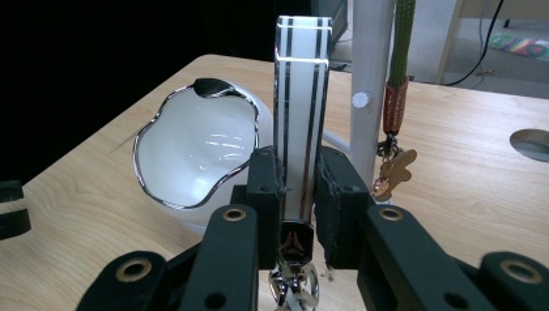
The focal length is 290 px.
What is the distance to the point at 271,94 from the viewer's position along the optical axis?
440mm

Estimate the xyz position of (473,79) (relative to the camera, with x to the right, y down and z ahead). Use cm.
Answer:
(98.2, -37.8, 139.6)

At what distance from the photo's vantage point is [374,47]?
0.492 feet

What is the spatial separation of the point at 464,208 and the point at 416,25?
6.657 ft

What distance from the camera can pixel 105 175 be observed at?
37.2 centimetres

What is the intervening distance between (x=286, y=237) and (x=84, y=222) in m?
0.32

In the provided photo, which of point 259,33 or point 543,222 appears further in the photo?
point 259,33

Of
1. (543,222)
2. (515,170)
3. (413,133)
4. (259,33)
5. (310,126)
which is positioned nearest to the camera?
(310,126)

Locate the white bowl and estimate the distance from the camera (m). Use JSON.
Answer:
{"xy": [192, 156], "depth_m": 0.309}

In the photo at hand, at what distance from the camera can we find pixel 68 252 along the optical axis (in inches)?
11.57

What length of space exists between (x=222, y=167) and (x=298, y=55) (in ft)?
0.79

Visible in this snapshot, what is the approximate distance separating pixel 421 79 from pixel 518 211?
1.42m

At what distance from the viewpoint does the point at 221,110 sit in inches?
11.34

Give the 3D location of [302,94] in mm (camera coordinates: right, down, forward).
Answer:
(8, -18, 84)

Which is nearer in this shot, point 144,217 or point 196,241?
point 196,241

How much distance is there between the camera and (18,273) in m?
0.29

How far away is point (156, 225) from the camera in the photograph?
0.30m

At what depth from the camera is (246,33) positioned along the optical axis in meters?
1.32
